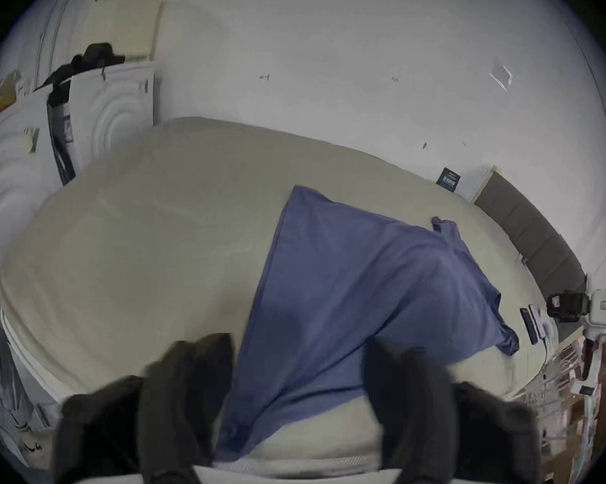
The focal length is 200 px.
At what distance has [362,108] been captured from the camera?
2.971 ft

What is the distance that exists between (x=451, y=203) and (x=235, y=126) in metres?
1.158

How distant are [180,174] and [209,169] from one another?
76 mm

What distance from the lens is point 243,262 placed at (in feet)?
0.988

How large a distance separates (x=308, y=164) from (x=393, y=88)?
29.23 inches

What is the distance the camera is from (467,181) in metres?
1.119

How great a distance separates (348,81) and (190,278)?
43.39 inches

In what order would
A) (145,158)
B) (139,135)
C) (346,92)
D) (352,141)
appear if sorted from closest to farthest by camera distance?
(145,158) < (139,135) < (346,92) < (352,141)

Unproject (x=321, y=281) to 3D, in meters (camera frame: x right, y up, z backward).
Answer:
(0.028, -0.061, -0.305)

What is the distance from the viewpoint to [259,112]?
94.0 centimetres

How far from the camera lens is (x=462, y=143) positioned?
3.113ft

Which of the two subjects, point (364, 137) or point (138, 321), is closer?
point (138, 321)

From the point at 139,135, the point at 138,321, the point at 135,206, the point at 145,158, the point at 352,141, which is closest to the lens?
the point at 138,321

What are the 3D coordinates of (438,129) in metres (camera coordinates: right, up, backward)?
(0.804, 0.681, -0.921)

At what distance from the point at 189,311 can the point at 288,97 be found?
42.14 inches

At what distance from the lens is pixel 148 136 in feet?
1.935

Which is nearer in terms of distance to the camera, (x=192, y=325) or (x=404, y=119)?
(x=192, y=325)

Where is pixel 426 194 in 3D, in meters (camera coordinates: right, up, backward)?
(0.558, 0.219, -0.807)

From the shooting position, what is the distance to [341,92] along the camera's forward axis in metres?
0.859

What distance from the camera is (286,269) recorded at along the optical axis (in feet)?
1.010

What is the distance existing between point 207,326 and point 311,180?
0.455 meters

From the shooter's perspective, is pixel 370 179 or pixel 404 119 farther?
pixel 404 119

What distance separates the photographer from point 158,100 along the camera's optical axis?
824mm
